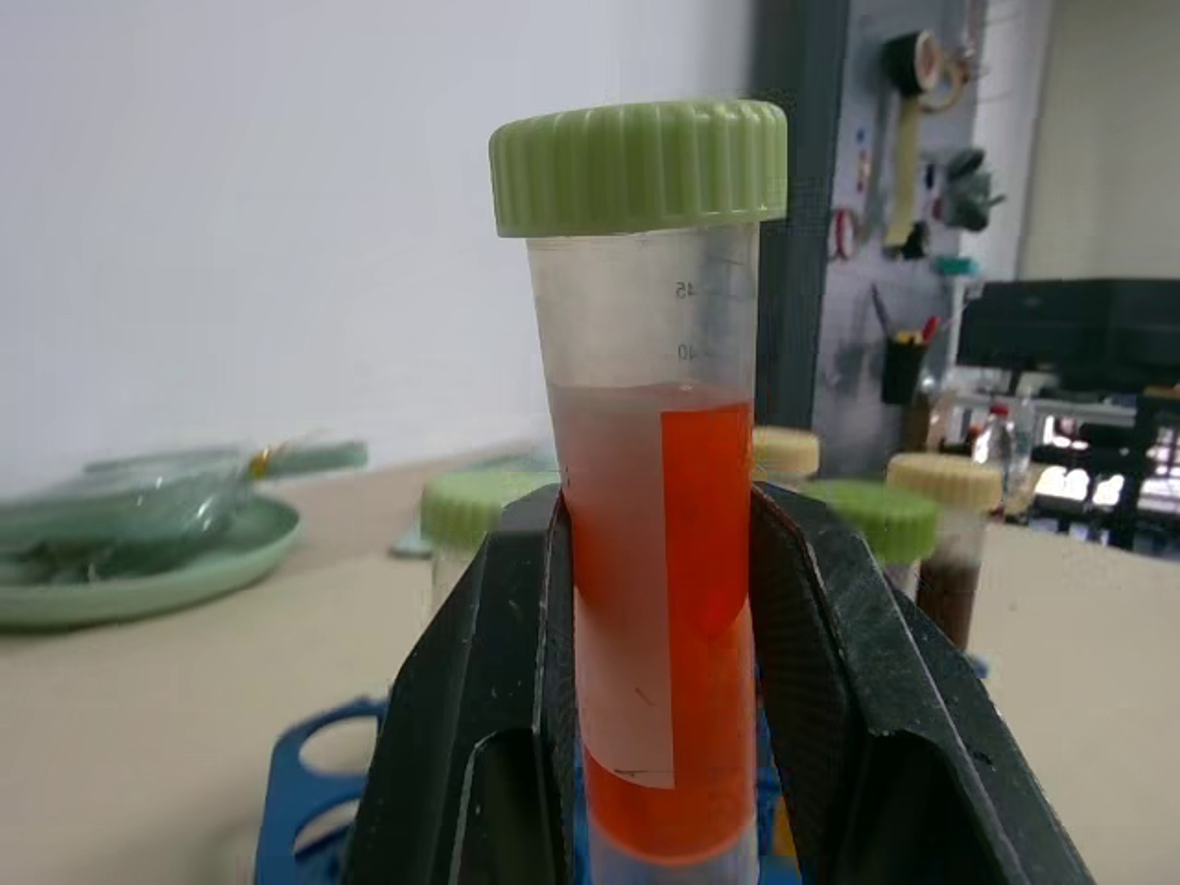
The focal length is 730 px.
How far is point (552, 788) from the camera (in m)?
0.060
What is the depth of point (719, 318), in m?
0.082
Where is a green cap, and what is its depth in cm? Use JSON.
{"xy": [666, 165], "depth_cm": 7.1}
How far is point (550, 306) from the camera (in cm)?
8.6
